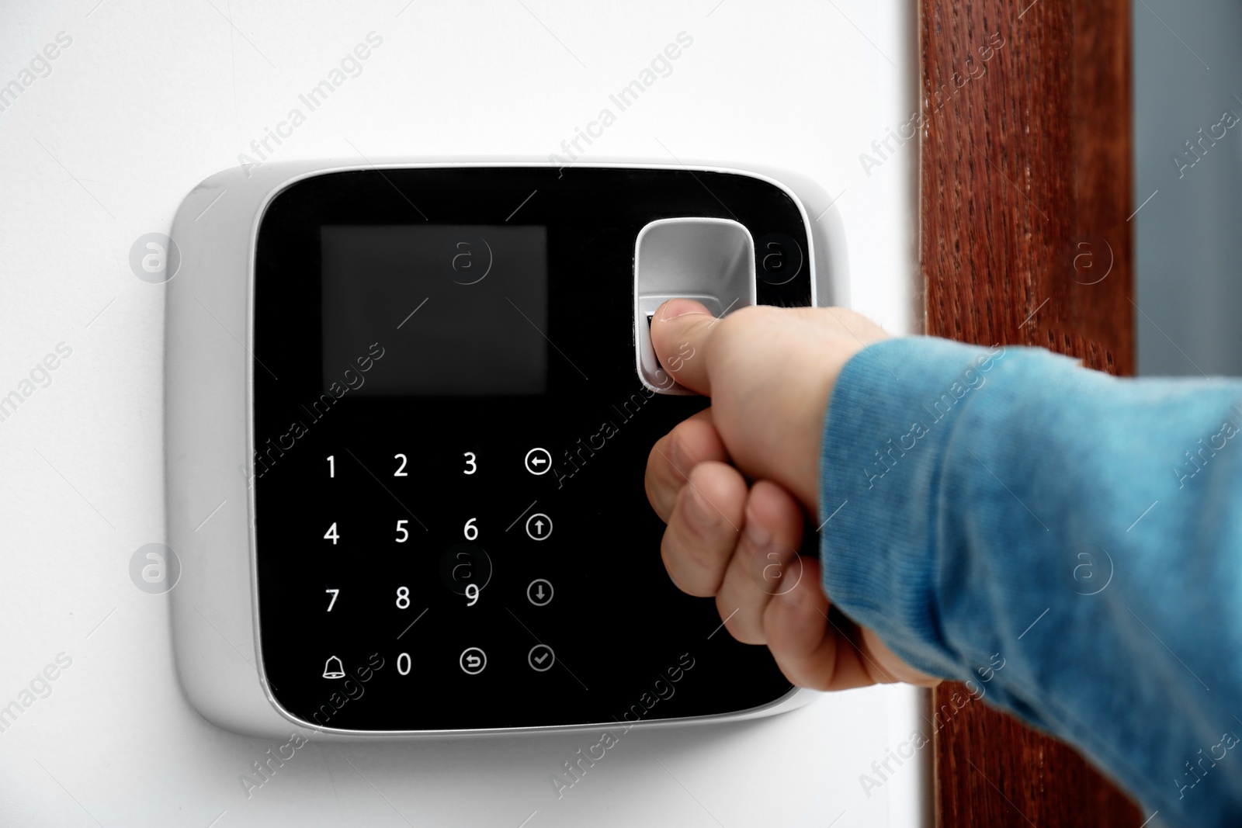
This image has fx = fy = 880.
Length of the straight line joining the alarm system keypad @ [477, 451] and the fingerprint scanner @ [687, 275] in cm? Don't use digits.
Answer:
seven centimetres
So how far away from us is the fingerprint scanner in this picture in cm? Don't use digits.
Answer:
twenty-four centimetres
Where along the depth axis is the alarm system keypad, counting from the camera in cm? Don't use digits.
Answer:
twenty-two centimetres
How far do you reckon the display screen @ [436, 306] is from the spot at pixel [1094, 181] in cm? Don't use digits.
Answer:
eighteen centimetres
Measure the straight-line distance from the spot at pixel [209, 614] to the spot at pixel [577, 352]. (in cm) Don't use digits.
Answer:
eleven centimetres
How much distance separates the camera from the display screen @ [436, 306] in cm? Don't use digits.
Answer:
twenty-two centimetres
How far does the camera sit from the spot at pixel [1094, 181] in cm? Don't use digits.
Answer:
twenty-four centimetres
